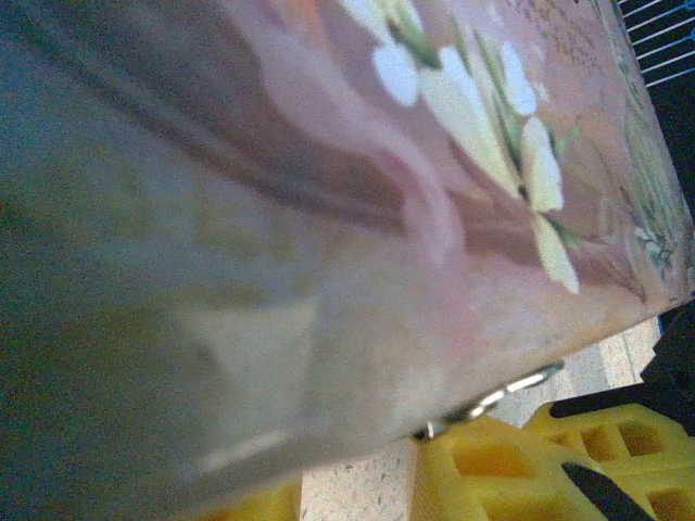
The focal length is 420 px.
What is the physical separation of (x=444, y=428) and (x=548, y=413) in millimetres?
87

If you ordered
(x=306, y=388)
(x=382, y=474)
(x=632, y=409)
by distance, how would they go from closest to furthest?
(x=306, y=388) < (x=632, y=409) < (x=382, y=474)

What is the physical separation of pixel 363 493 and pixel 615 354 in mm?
334

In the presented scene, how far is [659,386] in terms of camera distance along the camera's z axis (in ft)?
0.44

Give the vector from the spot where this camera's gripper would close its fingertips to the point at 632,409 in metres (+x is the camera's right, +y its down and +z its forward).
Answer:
(0.088, 0.013, 0.038)

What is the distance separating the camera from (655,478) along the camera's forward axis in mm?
116

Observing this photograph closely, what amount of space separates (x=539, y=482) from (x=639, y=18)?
66.7cm

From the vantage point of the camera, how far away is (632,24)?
53.0 cm

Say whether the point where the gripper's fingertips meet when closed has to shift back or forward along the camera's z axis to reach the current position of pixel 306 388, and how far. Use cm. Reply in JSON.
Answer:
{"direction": "back", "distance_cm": 4.1}

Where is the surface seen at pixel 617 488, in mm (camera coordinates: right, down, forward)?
(37, 31, 57)

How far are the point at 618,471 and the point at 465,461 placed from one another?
0.08m

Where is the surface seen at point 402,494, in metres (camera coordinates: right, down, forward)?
(0.022, 0.095, 0.171)

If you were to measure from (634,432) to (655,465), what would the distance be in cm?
1.2

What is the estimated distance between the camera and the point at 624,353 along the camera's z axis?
1.338ft

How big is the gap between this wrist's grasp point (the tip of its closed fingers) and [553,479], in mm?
45

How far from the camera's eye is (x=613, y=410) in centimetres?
13.2

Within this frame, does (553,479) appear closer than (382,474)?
Yes

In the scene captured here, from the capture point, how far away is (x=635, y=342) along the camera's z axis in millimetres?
441

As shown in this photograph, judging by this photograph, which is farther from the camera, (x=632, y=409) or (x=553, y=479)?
(x=632, y=409)

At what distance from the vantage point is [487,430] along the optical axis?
0.236ft

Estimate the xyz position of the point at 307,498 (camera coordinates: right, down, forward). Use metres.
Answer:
(-0.013, 0.079, 0.139)

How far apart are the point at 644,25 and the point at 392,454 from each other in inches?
24.46

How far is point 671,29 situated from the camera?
0.51 m

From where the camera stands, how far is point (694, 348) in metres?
0.14

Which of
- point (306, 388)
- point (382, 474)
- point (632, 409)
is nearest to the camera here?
point (306, 388)
